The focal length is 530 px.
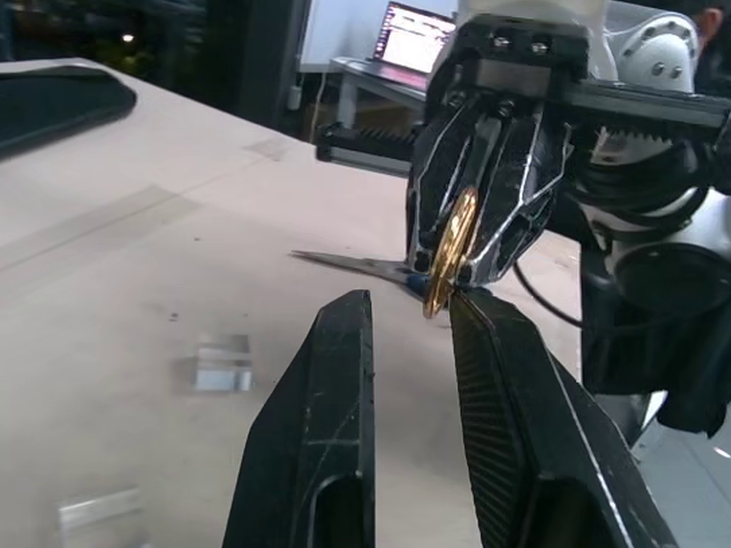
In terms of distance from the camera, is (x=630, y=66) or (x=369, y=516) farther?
(x=630, y=66)

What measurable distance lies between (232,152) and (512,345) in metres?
0.560

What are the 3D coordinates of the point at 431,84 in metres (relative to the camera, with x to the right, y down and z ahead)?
(0.020, -0.058, 0.163)

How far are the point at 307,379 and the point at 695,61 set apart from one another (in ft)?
0.745

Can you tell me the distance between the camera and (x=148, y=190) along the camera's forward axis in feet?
1.504

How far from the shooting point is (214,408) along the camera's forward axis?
27.3 cm

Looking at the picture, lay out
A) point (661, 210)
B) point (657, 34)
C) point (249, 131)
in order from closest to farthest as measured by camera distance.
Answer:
1. point (657, 34)
2. point (661, 210)
3. point (249, 131)

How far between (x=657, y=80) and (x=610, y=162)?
42 mm

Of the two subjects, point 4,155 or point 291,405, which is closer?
point 291,405

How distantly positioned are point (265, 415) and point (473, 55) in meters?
0.120

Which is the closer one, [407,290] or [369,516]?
[369,516]

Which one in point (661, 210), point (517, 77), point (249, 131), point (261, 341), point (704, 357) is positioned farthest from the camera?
point (704, 357)

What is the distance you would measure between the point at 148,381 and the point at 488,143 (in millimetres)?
223

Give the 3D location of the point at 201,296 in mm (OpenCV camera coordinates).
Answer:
(-108, 15, 351)

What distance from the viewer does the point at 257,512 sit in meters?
0.057

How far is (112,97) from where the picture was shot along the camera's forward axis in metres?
0.595

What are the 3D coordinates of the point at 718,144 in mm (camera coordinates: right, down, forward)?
(98, -36, 147)

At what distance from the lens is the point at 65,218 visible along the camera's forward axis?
388 millimetres

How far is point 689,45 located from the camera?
0.212 metres

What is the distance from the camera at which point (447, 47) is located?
0.531 feet

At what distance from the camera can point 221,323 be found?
332 mm

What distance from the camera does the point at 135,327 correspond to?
30.9 cm

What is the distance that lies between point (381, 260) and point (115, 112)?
1.170 feet
